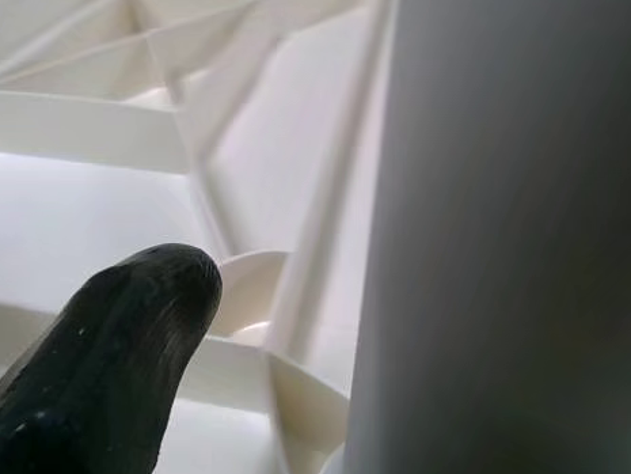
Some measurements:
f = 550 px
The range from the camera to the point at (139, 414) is 68 millimetres.
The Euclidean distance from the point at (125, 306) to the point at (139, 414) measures 14 millimetres.
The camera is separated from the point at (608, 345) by 51 millimetres.
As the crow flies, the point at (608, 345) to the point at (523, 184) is 28 millimetres.
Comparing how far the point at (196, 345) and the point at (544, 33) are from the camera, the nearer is the point at (544, 33).
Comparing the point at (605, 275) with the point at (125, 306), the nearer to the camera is the point at (605, 275).
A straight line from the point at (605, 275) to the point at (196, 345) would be 61 millimetres long.
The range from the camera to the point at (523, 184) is 73 millimetres.
